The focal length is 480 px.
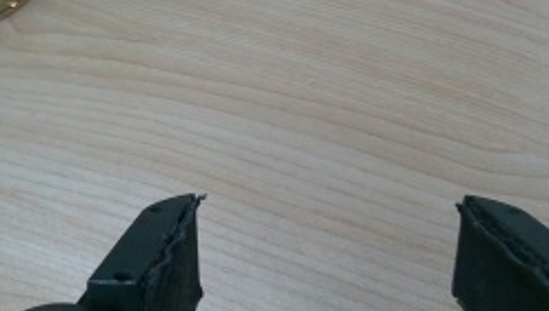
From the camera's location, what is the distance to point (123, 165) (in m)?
0.179

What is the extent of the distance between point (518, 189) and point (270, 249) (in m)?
0.089

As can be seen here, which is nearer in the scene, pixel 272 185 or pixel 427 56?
pixel 272 185

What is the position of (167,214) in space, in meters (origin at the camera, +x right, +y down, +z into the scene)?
(-0.020, 0.011, 0.093)

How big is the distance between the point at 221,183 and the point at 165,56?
74 millimetres

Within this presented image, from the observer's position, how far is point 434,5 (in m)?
0.229

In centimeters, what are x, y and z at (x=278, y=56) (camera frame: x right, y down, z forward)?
(0.2, -4.2, 21.2)

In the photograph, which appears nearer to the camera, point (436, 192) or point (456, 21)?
point (436, 192)

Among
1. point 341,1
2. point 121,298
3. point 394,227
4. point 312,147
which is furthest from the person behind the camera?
point 341,1

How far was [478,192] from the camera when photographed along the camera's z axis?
0.542 feet

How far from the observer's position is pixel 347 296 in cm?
14.4

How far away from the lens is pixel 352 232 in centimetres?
15.8

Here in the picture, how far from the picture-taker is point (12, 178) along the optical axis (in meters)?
0.178

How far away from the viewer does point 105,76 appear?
0.209 m

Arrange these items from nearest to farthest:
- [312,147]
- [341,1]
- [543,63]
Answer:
1. [312,147]
2. [543,63]
3. [341,1]

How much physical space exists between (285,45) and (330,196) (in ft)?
0.265

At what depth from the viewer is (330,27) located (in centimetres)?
22.3

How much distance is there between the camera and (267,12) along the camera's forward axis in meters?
0.231

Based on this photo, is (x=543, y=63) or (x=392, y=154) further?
(x=543, y=63)

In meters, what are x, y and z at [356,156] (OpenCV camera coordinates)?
(0.030, 0.001, 0.177)

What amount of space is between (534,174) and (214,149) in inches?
4.55

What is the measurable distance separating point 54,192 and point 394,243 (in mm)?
120

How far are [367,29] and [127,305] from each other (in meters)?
0.182
